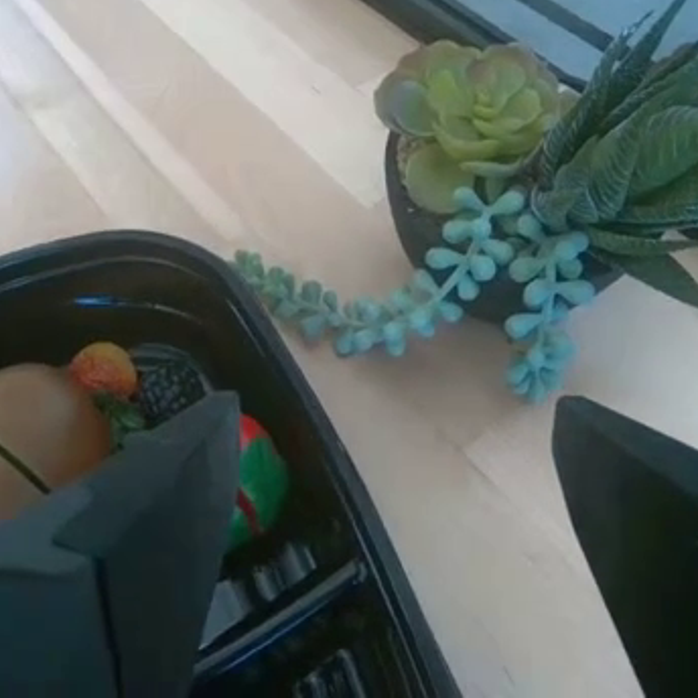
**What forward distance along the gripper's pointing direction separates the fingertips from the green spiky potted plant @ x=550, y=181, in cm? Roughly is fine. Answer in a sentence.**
The gripper's remaining advance to be level with the green spiky potted plant @ x=550, y=181 is 11 centimeters.

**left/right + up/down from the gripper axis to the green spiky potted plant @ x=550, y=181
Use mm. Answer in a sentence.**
In the end effector's frame, pointing the fingers straight at the green spiky potted plant @ x=550, y=181 calls for a shift of 54 millimeters to the right and 28 millimeters up.

